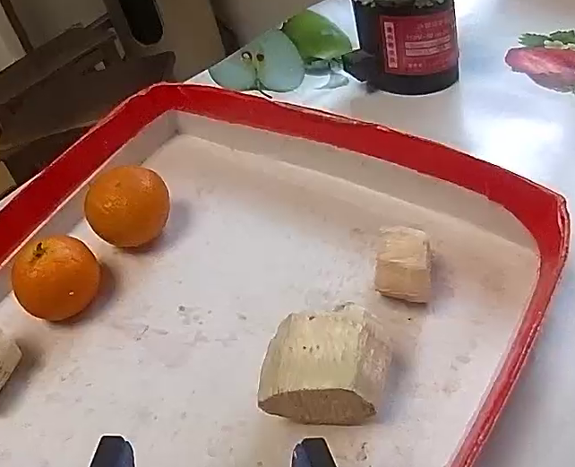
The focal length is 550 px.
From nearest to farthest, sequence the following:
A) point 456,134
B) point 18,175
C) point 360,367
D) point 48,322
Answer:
point 360,367
point 48,322
point 456,134
point 18,175

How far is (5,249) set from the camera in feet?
0.73

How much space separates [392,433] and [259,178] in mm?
132

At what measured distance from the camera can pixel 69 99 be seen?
1.10 meters

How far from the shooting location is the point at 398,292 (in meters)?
0.18

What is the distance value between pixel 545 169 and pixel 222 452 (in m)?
0.19

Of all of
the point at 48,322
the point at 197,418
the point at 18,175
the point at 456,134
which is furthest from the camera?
the point at 18,175

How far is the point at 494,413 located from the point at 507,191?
0.09 metres

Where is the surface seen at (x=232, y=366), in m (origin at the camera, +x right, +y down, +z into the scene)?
(-0.018, 0.044, 0.181)

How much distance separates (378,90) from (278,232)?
0.13m

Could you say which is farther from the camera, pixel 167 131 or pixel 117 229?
pixel 167 131

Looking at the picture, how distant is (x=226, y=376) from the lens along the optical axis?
0.585 feet

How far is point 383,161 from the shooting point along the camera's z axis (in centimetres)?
22.2

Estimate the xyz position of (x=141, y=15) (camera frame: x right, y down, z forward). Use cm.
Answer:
(-47.2, -76.4, 175.6)

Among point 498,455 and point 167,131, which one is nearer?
point 498,455

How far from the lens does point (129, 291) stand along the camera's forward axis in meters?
0.21

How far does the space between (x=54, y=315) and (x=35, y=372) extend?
0.02m

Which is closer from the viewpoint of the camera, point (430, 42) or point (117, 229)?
point (117, 229)

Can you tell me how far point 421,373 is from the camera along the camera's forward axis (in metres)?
0.17

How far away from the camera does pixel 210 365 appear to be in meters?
0.18

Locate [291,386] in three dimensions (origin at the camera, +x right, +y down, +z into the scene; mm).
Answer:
(2, 40, 141)

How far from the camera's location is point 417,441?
153 mm

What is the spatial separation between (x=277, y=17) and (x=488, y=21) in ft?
5.58
